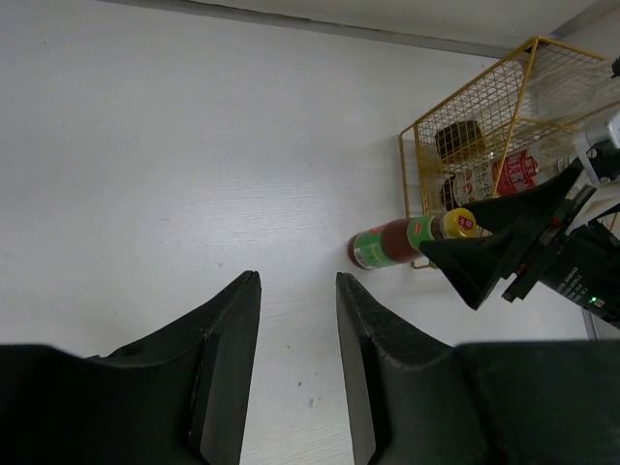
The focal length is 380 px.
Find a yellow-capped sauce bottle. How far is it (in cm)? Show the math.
Position in the image: (388, 244)
Edges: (408, 219), (415, 259)
Apparent span = sqrt((415 - 408)**2 + (259 - 219)**2) = 41 px
Real span ~ 4.5 cm
Distance from the camera = focal length * real span / apparent span = 380 * 4.5 / 41 = 41.7 cm
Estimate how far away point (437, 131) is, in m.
0.577
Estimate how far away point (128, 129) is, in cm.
43.5
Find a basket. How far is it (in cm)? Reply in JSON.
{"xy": [537, 96], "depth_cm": 44.2}
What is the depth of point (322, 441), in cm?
46.1
